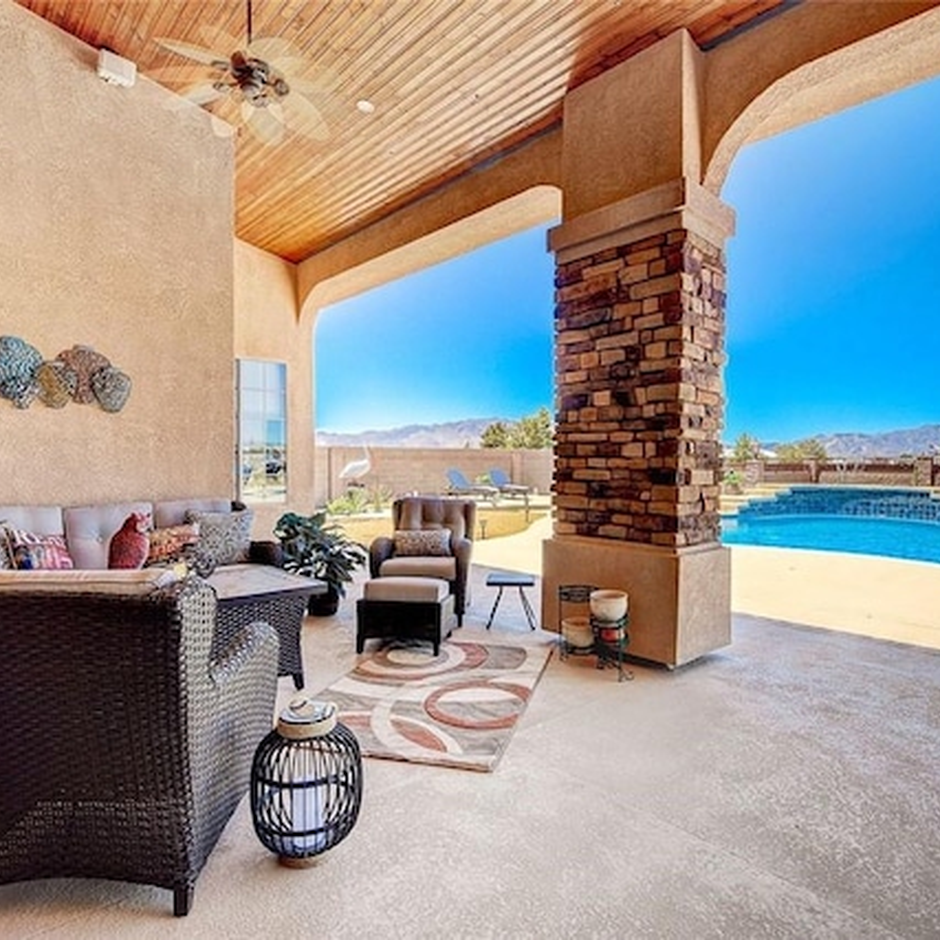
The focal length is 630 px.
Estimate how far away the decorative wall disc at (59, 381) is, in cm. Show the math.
Edges: (56, 360), (56, 409)
True span ≈ 33.0 cm
Apparent span = 409 − 360 = 49 px
Depth = focal length × true span ÷ apparent span = 630 × 33.0 ÷ 49 = 424.3 cm
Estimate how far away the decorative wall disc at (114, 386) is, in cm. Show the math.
Edges: (111, 365), (111, 413)
True span ≈ 34.5 cm
Apparent span = 413 − 365 = 48 px
Depth = focal length × true span ÷ apparent span = 630 × 34.5 ÷ 48 = 452.8 cm
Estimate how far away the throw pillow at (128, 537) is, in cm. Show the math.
Edges: (131, 513), (131, 569)
True span ≈ 31.4 cm
Apparent span = 569 − 513 = 56 px
Depth = focal length × true span ÷ apparent span = 630 × 31.4 ÷ 56 = 353.2 cm
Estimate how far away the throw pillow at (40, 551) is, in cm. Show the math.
Edges: (10, 552), (70, 554)
True span ≈ 34.6 cm
Apparent span = √((70 − 10)² + (554 − 552)²) = 60 px
Depth = focal length × true span ÷ apparent span = 630 × 34.6 ÷ 60 = 363.3 cm
